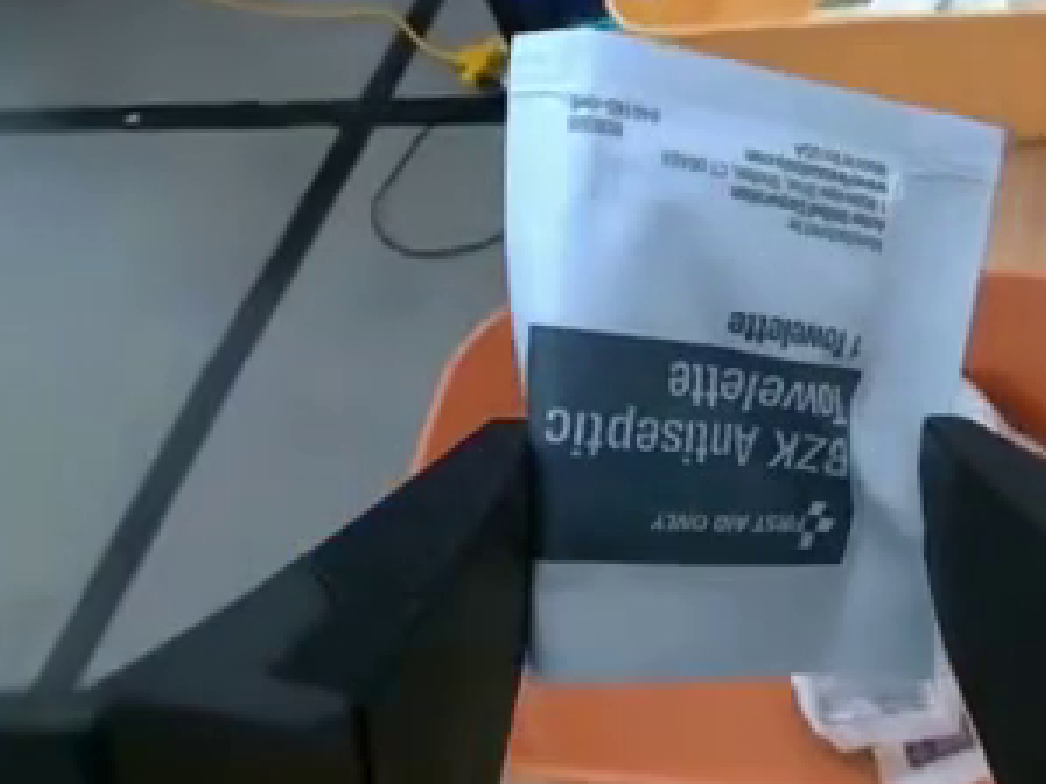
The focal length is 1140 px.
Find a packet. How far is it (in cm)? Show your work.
Position in the image: (750, 204)
Endpoints: (750, 672), (756, 70)
Span in the image = √((756 − 750)² + (672 − 70)²) = 602 px
Actual span ≈ 5.6 cm
Distance = focal length × actual span ÷ span in the image = 1140 × 5.6 ÷ 602 = 10.6 cm
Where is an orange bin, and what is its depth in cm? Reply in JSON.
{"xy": [711, 740], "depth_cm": 33.6}
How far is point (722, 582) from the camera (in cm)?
10.5
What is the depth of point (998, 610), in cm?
8.8
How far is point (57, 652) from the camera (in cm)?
147.5
